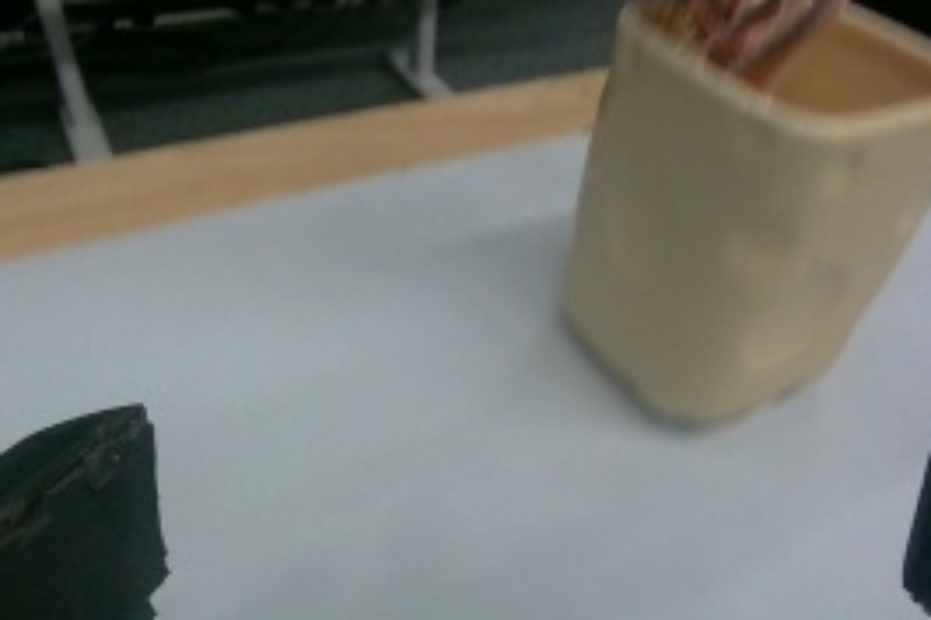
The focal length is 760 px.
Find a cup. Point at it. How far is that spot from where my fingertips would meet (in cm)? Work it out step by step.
Where the fingertips would meet: pixel (531, 455), depth ≈ 11.2 cm
Cup: pixel (771, 215), depth ≈ 19.1 cm
Ahead = object depth - fingertip depth = 19.1 - 11.2 = 7.9 cm
Right of the fingertips ≈ 6.9 cm
Down from the fingertips ≈ -5.6 cm
Distance = √(ahead² + right² + down²) = √(7.9² + 6.9² + (-5.6)²) = 11.9 cm
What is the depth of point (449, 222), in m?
0.330
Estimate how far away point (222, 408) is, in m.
0.245
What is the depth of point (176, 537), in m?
0.211
